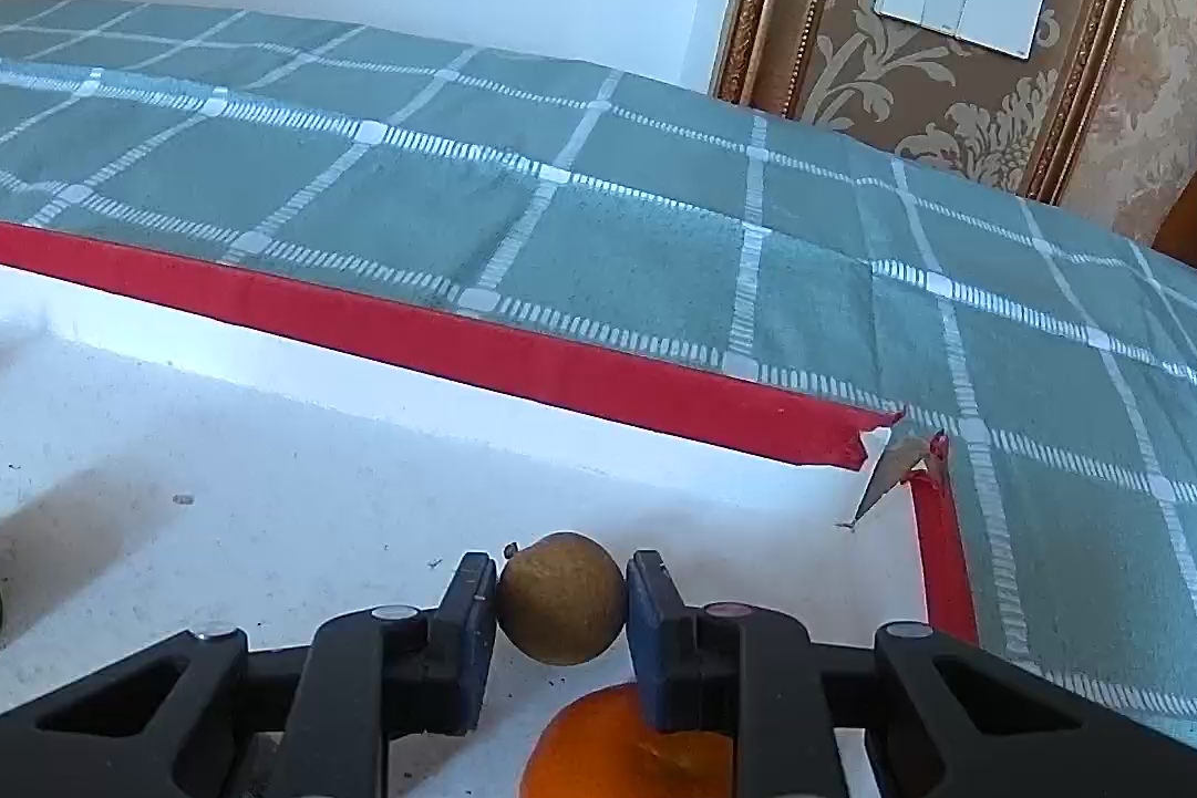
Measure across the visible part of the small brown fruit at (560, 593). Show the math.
Real span: about 2.1 cm
Opposite edges: (560, 532), (560, 665)
Span in the image = 665 - 532 = 133 px
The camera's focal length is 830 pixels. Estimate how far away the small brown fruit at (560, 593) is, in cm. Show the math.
Depth = focal length * real span / span in the image = 830 * 2.1 / 133 = 13.1 cm
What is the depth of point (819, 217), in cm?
37.4
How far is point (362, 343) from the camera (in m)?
0.209
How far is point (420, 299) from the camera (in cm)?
27.4
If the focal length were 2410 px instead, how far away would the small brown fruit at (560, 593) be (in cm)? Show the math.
Depth = focal length * real span / span in the image = 2410 * 2.1 / 133 = 38.1 cm
